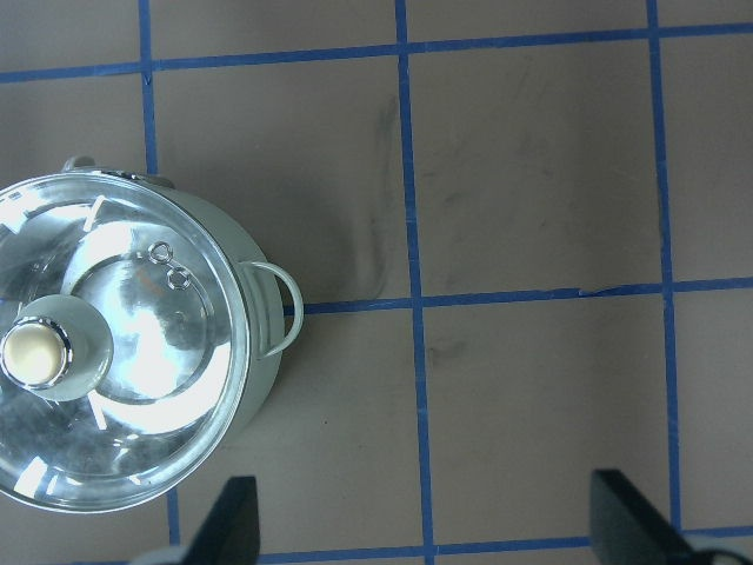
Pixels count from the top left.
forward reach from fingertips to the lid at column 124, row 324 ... 271 mm.
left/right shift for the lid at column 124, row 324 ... Left: 214 mm.
